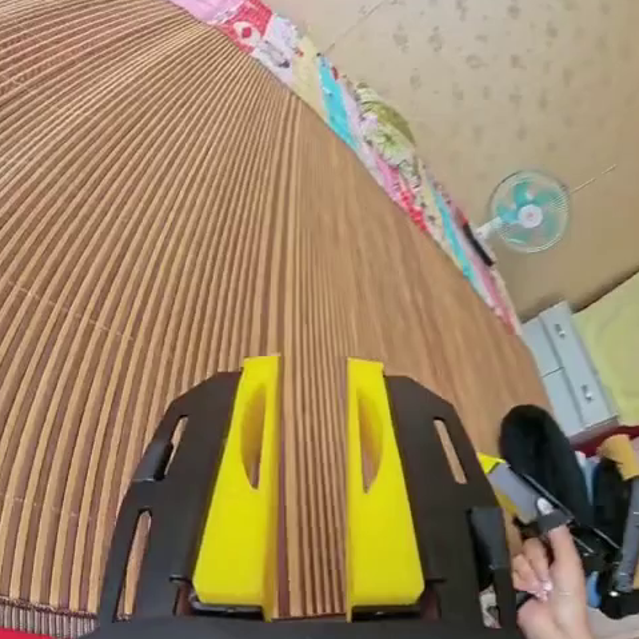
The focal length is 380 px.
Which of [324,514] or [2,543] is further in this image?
[324,514]

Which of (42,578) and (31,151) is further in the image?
(31,151)

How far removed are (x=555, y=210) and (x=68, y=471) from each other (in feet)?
6.484

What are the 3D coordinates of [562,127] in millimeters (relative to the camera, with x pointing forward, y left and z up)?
(1592, -1231, 1025)

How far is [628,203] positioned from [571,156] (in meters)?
0.599

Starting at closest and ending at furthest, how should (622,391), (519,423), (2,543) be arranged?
1. (2,543)
2. (519,423)
3. (622,391)

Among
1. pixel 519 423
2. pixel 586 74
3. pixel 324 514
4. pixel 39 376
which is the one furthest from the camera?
pixel 586 74

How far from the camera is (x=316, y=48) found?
4.589ft

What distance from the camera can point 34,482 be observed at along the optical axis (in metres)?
0.139

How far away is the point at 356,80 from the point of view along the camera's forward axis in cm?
150.9

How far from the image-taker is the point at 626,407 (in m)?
1.923

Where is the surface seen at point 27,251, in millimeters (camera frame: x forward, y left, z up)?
(195, 182, 48)

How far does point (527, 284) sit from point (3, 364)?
275.0cm

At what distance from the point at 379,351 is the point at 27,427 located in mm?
389

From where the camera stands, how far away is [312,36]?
1363 millimetres

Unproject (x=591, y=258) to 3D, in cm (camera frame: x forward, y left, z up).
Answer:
(217.7, -183.6, 46.8)

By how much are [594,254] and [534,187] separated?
1.021 m

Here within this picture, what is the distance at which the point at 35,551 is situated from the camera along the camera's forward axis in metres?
0.121

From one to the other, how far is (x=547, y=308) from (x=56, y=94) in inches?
117.06

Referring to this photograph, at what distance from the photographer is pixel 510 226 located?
171.3cm

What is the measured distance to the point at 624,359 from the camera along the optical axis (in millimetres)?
2051

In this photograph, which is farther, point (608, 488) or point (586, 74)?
point (586, 74)

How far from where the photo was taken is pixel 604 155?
5.440ft
